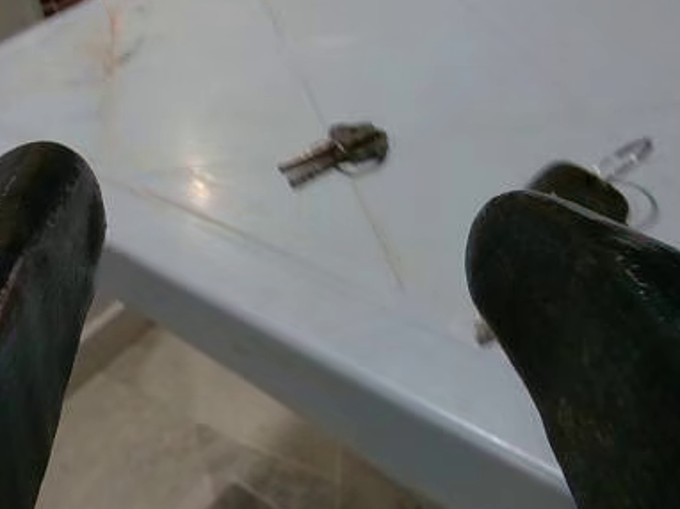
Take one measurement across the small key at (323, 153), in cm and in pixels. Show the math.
True size ≈ 5.2 cm
Edge pixels: (278, 166), (387, 135)
Size in pixels = √((387 − 278)² + (166 − 135)²) = 113 px
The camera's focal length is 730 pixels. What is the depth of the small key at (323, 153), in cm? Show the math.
Distance = focal length × true size ÷ size in pixels = 730 × 5.2 ÷ 113 = 33.6 cm
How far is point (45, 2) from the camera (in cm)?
96.6
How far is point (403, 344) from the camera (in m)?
0.24
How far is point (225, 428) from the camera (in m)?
1.09
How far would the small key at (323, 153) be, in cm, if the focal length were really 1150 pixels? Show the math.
Distance = focal length × true size ÷ size in pixels = 1150 × 5.2 ÷ 113 = 52.9 cm
